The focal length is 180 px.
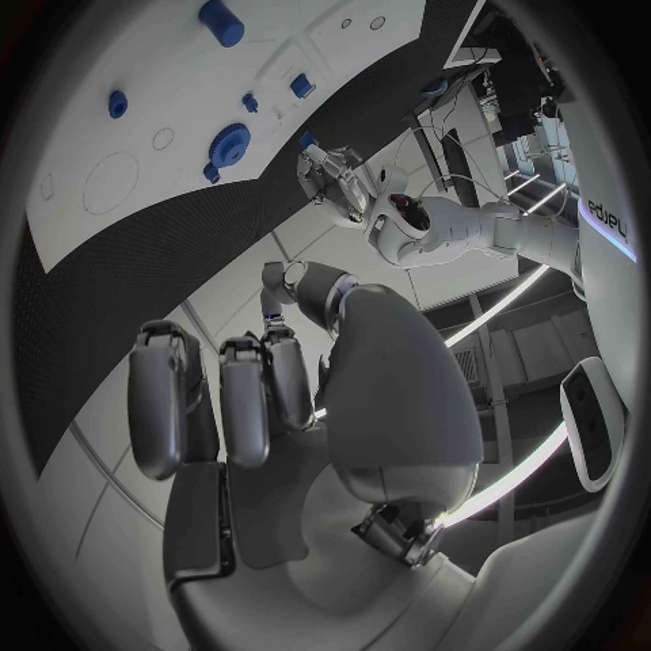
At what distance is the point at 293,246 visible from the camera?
155.7 cm

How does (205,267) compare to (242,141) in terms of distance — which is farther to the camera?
(205,267)

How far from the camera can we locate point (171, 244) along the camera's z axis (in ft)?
0.929

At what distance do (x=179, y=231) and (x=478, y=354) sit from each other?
3.815m

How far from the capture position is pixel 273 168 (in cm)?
36.5

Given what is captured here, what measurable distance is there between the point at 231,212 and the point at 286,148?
19.0cm

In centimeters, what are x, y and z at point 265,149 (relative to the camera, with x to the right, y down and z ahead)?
(-10.1, -25.4, 26.5)

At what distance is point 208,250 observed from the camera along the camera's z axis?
1.594ft

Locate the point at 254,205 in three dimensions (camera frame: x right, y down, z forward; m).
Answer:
(-0.201, -0.291, 0.490)

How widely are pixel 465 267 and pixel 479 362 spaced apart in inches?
78.93

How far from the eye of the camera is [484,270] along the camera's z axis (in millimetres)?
1300

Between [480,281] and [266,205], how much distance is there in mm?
1920

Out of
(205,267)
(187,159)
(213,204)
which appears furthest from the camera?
(205,267)

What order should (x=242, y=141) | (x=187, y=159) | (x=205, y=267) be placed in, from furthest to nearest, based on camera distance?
1. (x=205, y=267)
2. (x=242, y=141)
3. (x=187, y=159)

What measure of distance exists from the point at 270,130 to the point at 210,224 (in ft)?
0.775

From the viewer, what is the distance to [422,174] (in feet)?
3.827

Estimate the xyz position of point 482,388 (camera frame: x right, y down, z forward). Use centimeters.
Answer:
(270.6, 84.9, 231.6)

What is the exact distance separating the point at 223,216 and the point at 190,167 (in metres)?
0.237

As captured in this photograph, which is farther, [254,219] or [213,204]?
[254,219]

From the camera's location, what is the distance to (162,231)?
0.733 ft

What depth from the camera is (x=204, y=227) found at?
0.348 metres

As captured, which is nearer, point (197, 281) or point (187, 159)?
point (187, 159)

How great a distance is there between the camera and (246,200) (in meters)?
0.413
